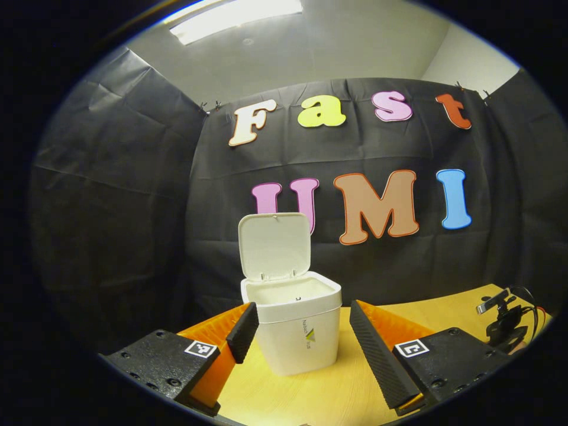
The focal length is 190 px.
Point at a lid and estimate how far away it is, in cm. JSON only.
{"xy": [273, 232], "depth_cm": 46.9}
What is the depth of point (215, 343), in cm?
7.1
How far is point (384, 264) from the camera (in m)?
0.685
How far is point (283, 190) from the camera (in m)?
0.773
